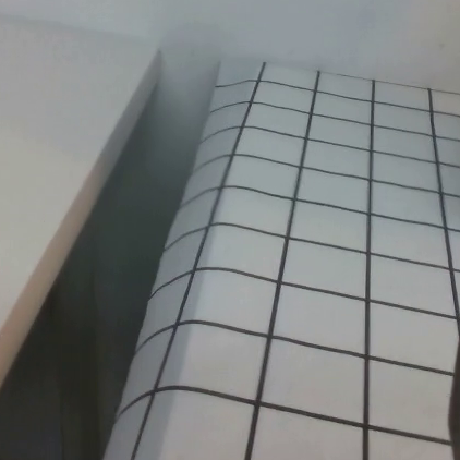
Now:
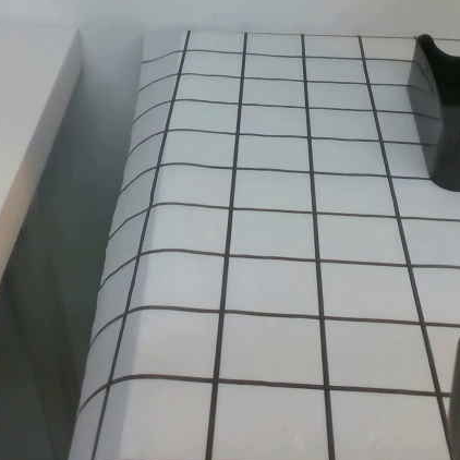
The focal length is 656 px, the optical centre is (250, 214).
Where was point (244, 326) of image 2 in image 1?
[291, 354]
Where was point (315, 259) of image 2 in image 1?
[365, 299]
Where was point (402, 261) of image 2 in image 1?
[452, 312]
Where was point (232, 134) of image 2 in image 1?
[296, 166]
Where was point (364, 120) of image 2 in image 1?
[426, 170]
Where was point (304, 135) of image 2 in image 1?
[366, 177]
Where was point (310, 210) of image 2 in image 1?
[364, 250]
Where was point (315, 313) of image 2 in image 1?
[361, 351]
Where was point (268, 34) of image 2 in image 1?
[340, 75]
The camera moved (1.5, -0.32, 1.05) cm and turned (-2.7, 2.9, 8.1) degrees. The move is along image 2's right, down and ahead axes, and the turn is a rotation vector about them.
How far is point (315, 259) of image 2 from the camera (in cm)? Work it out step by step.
In image 1: (365, 299)
Lens distortion: small
Corrected for the turn = (365, 299) rotated by (2.7, -2.9, -8.1) degrees = (339, 253)
Shift in x = 339 - 315 = 24 px
Pixels from centre = 339 - 250 = 89 px
Depth = (focal length * move right - pixels from centre * move ahead) / shift = (656 * 1.5 - 89 * 1.05) / 24 = (984 - 93.45) / 24 = 890.55 / 24 = 37.1 cm
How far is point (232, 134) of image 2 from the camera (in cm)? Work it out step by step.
In image 1: (296, 166)
Lens distortion: small
Corrected for the turn = (296, 166) rotated by (2.7, -2.9, -8.1) degrees = (254, 131)
Shift in x = 254 - 232 = 22 px
Pixels from centre = 254 - 250 = 4 px
Depth = (focal length * move right - pixels from centre * move ahead) / shift = (656 * 1.5 - 4 * 1.05) / 22 = (984 - 4.2) / 22 = 979.8 / 22 = 44.5 cm
